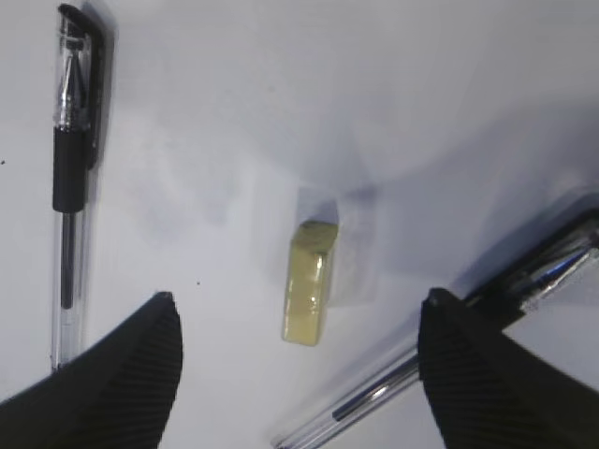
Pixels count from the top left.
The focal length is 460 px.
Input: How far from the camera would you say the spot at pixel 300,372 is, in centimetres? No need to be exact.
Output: 17 centimetres
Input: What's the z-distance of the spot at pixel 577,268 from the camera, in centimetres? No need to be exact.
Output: 13 centimetres
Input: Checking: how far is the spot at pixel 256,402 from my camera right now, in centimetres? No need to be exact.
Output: 18 centimetres
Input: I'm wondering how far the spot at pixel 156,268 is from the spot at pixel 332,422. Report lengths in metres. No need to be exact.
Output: 0.09 metres
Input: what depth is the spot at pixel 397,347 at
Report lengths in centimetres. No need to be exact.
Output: 16 centimetres
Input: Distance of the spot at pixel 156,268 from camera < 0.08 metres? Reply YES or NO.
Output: NO
